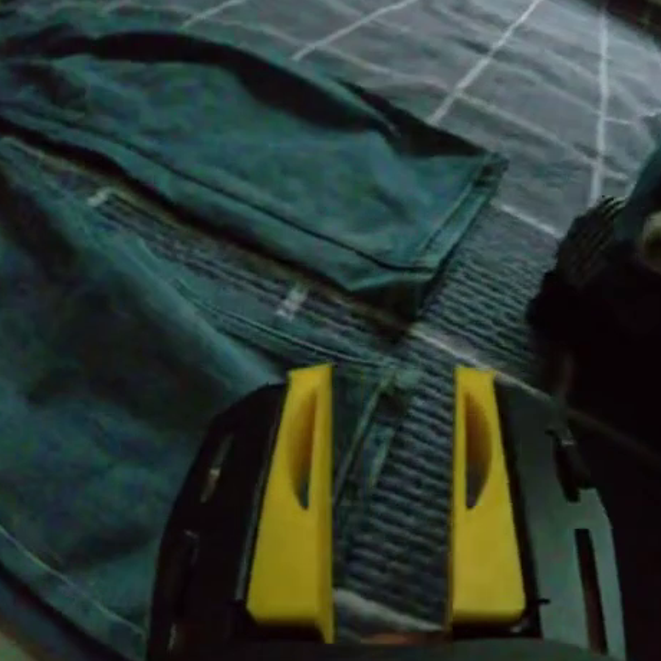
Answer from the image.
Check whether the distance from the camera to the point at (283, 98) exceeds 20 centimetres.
yes
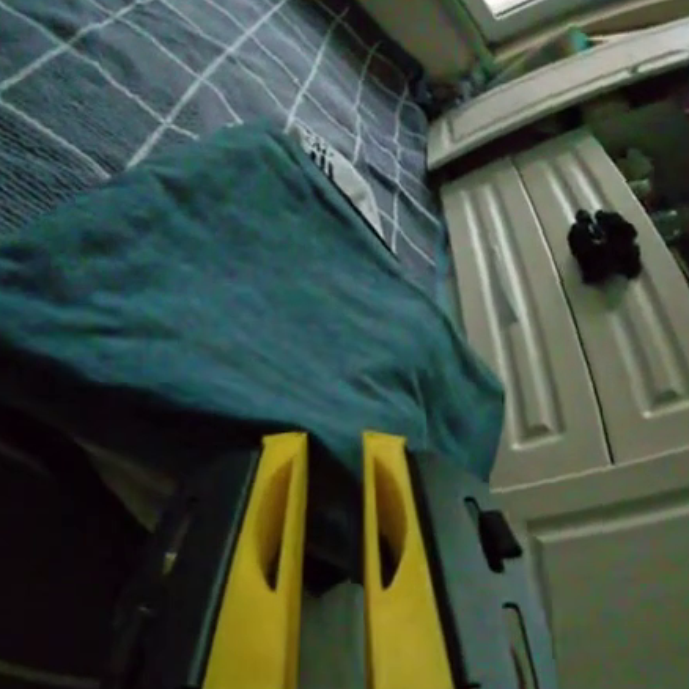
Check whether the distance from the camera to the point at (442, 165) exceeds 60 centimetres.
yes
